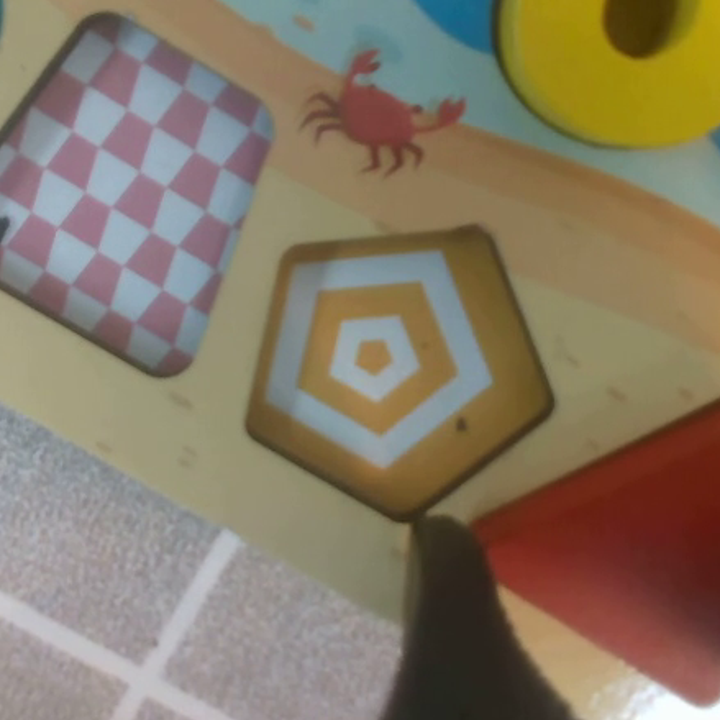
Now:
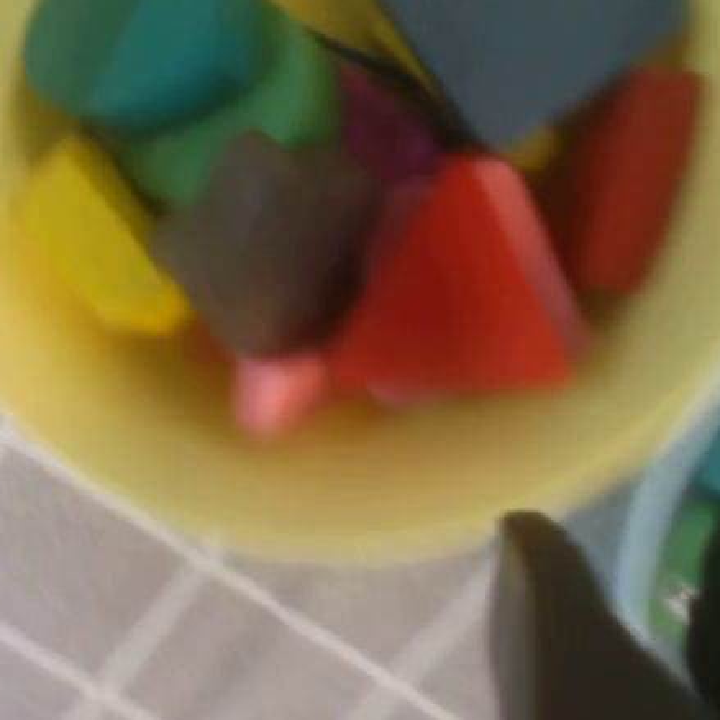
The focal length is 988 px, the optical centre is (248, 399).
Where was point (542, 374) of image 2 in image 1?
out of view
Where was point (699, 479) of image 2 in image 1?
out of view
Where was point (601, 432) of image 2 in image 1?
out of view
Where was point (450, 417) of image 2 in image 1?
out of view
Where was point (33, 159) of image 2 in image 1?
out of view
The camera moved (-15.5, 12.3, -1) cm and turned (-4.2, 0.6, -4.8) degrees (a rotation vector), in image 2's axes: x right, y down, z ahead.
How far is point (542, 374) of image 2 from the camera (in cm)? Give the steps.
Same point in image 1: out of view, so can't triangulate
Depth ≈ 14.3 cm
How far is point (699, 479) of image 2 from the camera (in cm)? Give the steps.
Same point in image 1: out of view, so can't triangulate
Depth ≈ 16.3 cm
